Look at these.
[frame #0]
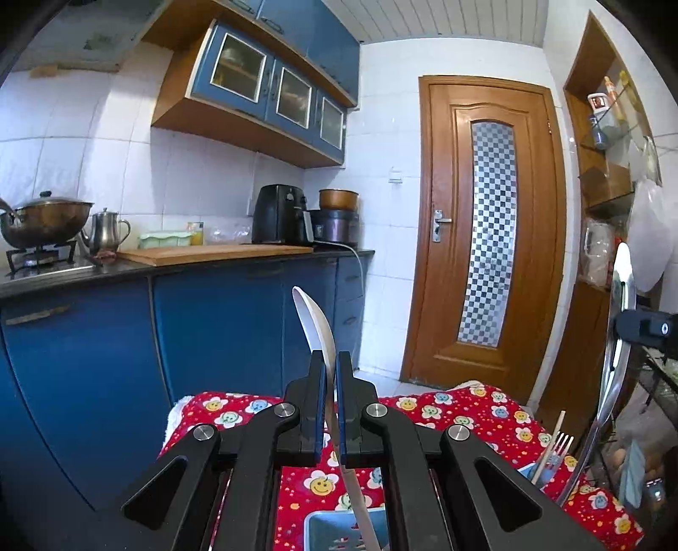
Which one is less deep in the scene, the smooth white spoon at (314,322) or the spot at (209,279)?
The smooth white spoon at (314,322)
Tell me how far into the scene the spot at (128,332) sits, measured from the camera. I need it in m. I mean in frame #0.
0.423m
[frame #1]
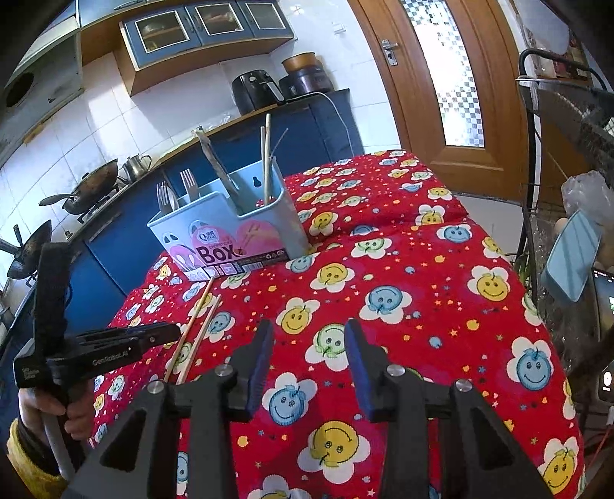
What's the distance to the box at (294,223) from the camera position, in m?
0.267m
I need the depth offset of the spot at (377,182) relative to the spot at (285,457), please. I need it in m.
0.241m
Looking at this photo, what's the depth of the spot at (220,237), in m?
0.253m
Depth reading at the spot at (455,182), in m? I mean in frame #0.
1.240m
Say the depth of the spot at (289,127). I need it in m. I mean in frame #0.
1.016m
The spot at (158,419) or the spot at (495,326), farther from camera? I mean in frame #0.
The spot at (495,326)
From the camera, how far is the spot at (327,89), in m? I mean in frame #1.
1.169m
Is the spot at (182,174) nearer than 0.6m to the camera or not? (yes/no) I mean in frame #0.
No
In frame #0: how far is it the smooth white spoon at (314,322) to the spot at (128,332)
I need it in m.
0.521m
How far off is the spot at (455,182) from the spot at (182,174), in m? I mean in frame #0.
1.363m
